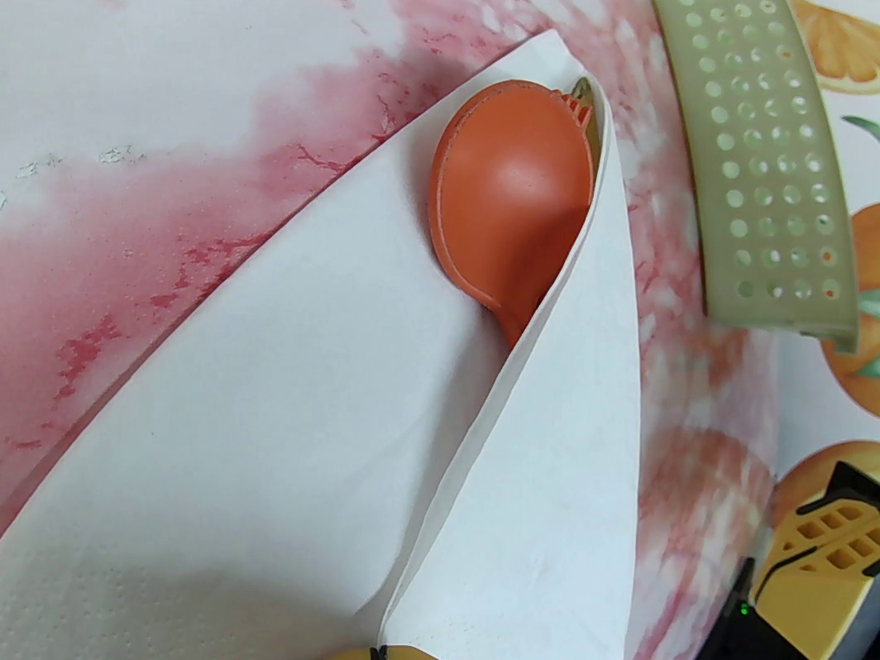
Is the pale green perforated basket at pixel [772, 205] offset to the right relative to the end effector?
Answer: yes
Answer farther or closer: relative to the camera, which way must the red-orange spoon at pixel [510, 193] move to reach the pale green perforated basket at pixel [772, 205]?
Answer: farther
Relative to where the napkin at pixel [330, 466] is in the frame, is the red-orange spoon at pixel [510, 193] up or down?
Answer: up
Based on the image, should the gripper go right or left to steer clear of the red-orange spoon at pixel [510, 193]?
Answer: left
